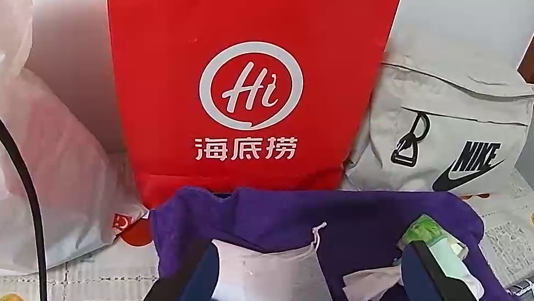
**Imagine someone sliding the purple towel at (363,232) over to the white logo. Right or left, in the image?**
left

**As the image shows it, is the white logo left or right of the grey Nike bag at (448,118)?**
left

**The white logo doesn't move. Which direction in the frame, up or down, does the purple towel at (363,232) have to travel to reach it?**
up

